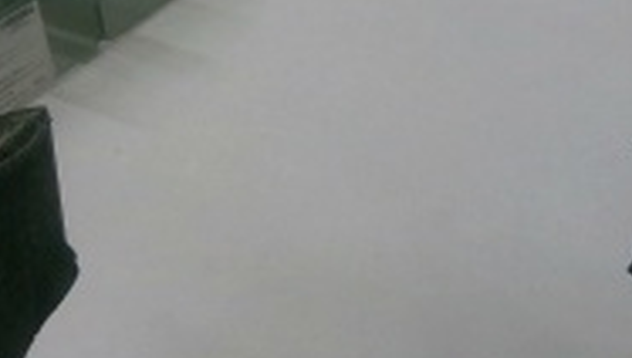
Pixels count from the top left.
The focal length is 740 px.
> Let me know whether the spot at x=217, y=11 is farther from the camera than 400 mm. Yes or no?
no
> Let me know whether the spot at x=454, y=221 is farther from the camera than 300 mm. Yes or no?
no
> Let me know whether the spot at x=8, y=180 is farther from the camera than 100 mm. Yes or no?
no
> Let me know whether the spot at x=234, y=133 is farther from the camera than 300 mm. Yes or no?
no
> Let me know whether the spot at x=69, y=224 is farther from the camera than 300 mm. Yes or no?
no
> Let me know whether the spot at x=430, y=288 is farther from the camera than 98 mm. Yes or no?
yes
